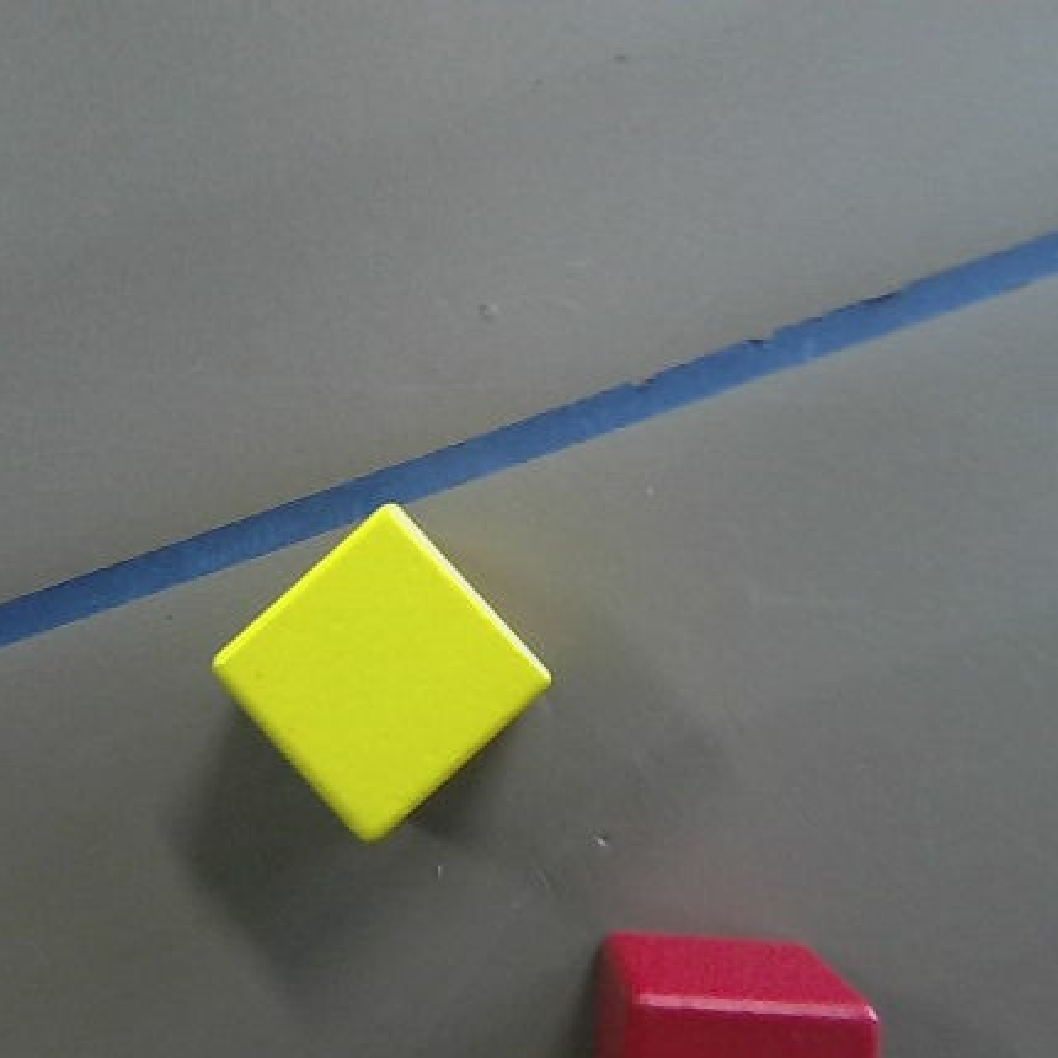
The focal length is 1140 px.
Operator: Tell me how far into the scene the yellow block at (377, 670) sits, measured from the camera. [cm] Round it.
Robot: 23 cm.
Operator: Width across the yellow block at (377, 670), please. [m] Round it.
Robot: 0.05 m.
